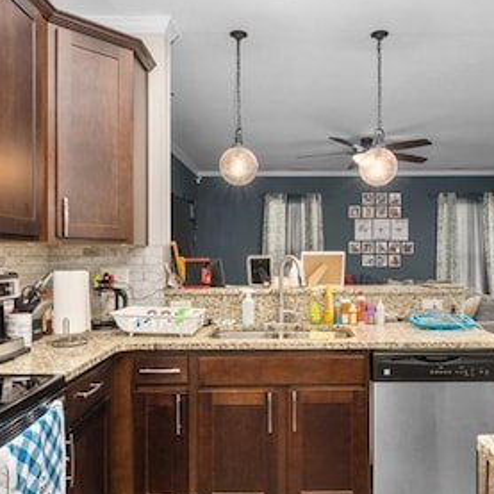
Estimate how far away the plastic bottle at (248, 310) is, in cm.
299.0
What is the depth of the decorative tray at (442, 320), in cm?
279.7
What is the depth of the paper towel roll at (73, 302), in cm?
244.1
